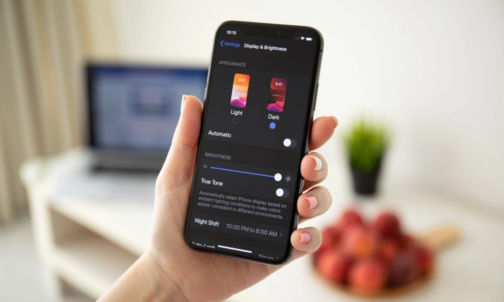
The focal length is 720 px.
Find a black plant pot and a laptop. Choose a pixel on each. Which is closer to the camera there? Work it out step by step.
Black plant pot: pixel (365, 180), depth ~ 149.4 cm
Laptop: pixel (135, 112), depth ~ 164.9 cm
Comparison: 149.4 < 164.9
Closer: black plant pot
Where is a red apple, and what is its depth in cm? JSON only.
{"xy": [368, 276], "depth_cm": 113.6}
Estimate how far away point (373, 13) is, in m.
1.511
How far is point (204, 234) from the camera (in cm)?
93.7
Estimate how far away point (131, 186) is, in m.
1.557
